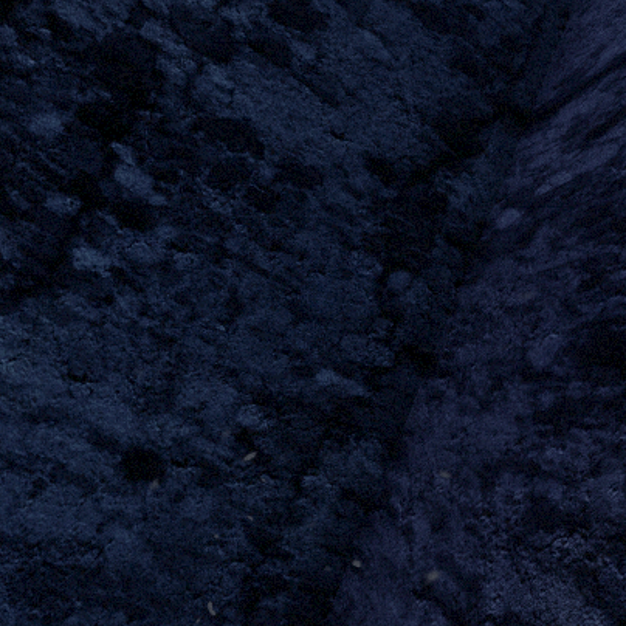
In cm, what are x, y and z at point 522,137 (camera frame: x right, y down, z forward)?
(122, -102, 288)

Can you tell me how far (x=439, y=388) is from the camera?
7.88 feet

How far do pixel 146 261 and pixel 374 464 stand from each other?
1.47 m

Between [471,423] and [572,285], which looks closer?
[572,285]

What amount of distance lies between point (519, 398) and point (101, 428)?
68.3 inches

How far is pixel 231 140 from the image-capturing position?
2.42 metres

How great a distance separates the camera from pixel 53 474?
2092mm

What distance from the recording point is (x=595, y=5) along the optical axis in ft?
9.28

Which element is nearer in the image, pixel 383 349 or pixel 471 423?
pixel 471 423

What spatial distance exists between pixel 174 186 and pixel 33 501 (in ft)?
4.88

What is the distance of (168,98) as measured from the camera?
2344 millimetres

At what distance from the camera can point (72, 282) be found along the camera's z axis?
217 centimetres

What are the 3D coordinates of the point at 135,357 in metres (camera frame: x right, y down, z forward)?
(-0.79, 0.20, 2.22)

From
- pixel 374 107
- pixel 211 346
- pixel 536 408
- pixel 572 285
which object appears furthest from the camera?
pixel 374 107

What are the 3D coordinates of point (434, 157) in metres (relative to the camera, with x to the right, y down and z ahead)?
(0.67, -0.85, 2.73)

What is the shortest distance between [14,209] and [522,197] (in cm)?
239

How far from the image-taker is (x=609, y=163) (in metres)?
2.03

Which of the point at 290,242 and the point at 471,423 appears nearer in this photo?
the point at 471,423

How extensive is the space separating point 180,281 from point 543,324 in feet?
5.15

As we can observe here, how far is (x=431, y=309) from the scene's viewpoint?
2641 mm

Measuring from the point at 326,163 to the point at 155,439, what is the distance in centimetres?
157

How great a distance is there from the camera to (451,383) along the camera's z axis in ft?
7.62

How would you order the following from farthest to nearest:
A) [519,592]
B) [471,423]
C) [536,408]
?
[471,423] → [536,408] → [519,592]
